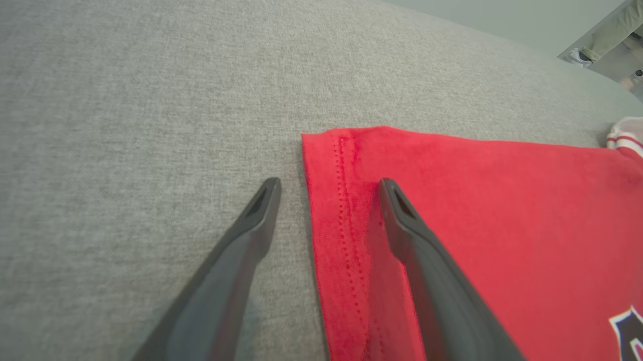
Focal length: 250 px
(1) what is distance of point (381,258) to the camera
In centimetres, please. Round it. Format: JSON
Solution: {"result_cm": 9}
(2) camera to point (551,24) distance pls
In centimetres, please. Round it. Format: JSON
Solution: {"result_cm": 58}
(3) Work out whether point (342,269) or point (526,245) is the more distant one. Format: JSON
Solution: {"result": "point (526,245)"}
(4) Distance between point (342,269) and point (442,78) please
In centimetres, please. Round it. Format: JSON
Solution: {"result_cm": 15}
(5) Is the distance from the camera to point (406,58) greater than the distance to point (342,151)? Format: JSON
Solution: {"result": true}
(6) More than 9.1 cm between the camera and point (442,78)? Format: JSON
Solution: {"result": true}
